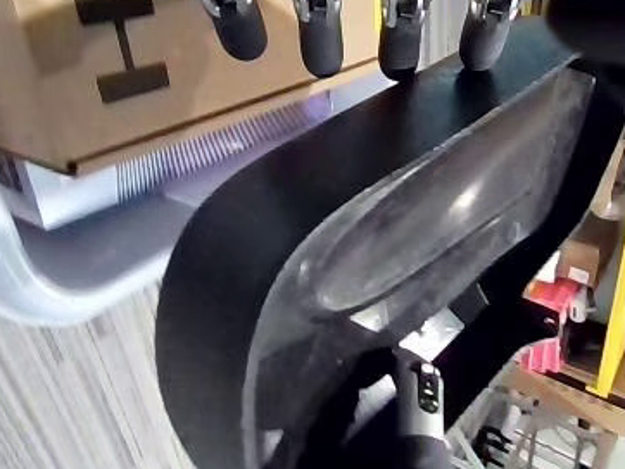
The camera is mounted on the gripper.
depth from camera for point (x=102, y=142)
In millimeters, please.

304mm

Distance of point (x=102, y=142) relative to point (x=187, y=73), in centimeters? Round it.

6cm

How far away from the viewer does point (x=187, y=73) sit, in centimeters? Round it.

32cm

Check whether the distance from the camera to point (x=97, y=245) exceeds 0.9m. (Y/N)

N

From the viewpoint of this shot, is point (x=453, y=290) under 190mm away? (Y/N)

N

